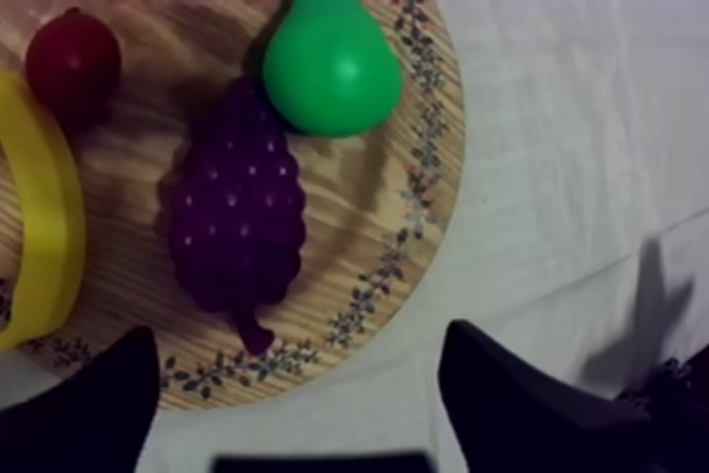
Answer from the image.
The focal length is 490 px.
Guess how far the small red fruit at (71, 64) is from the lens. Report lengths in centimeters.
Its depth is about 19.7 cm.
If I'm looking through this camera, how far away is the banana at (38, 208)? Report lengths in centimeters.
It's about 21.2 cm away.
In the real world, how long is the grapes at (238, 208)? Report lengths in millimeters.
I make the grapes at (238, 208) about 126 mm.
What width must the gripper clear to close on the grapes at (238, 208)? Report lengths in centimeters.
Around 6.3 cm across.
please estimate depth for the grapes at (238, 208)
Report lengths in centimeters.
Roughly 22.2 cm.
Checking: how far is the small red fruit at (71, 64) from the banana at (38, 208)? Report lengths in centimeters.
Straight line: 7.0 cm.
